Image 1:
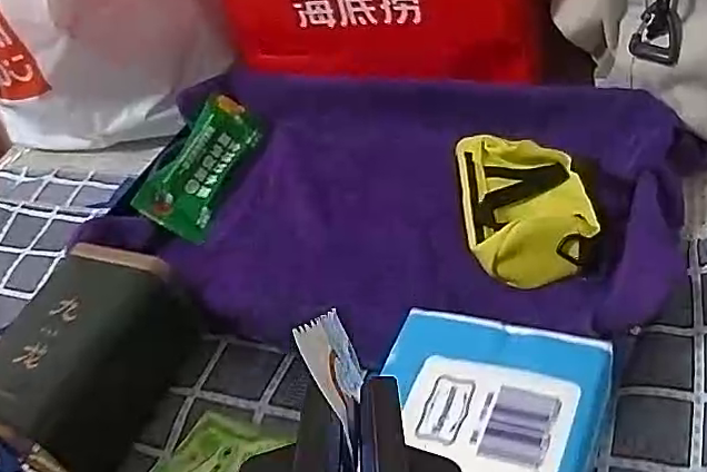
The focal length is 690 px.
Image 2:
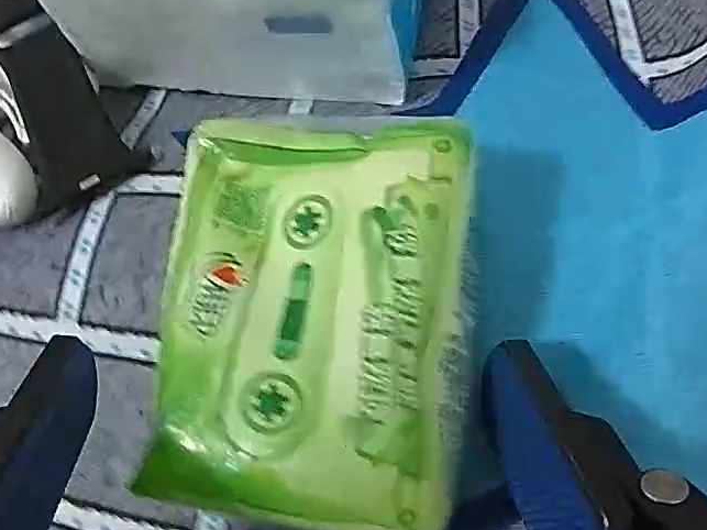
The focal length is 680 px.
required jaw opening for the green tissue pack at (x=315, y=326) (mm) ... 52
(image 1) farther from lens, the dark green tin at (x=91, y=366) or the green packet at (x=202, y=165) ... green packet
